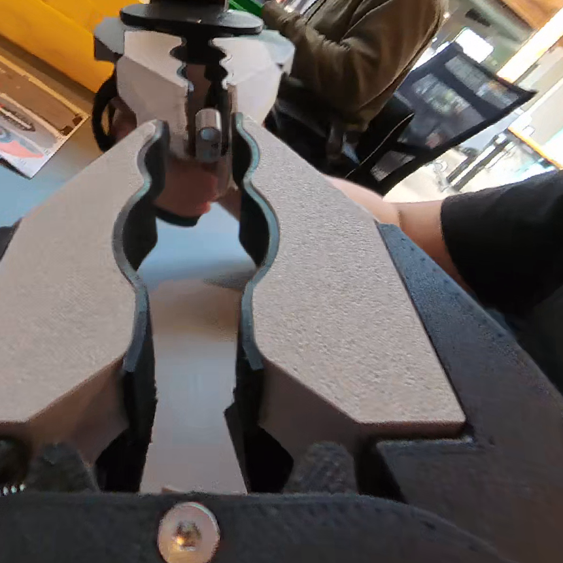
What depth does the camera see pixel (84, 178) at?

approximately 10.1 centimetres

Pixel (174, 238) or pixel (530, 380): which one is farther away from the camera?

pixel (174, 238)

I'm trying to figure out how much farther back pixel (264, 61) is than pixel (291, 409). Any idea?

approximately 12.1 centimetres

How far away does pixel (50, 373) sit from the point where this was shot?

approximately 7.0 centimetres

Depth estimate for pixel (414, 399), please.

approximately 7.4 centimetres

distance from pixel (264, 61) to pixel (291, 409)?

approximately 16.0 centimetres

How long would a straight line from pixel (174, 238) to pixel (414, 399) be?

approximately 34.3 centimetres

